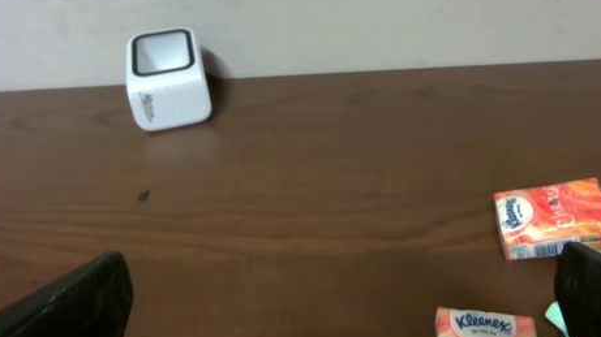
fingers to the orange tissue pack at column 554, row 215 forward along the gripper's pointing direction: 17.0 cm
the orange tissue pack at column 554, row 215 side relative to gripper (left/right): right
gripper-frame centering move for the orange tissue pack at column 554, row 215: right by 15.1 cm and down by 10.3 cm
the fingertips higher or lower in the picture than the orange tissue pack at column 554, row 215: lower
